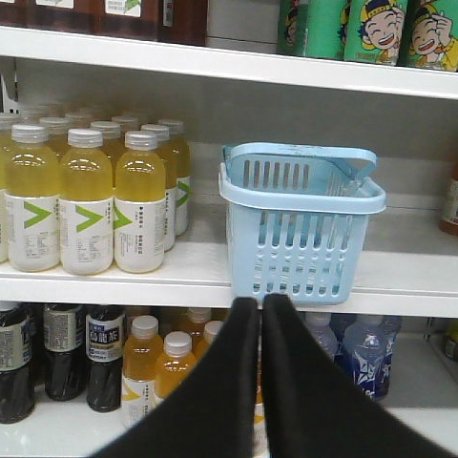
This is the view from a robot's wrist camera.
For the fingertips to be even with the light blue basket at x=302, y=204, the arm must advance 377 millimeters.
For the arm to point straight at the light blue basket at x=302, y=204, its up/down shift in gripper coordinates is 111 millimeters down.
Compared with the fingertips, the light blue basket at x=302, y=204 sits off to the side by 55 millimeters right.
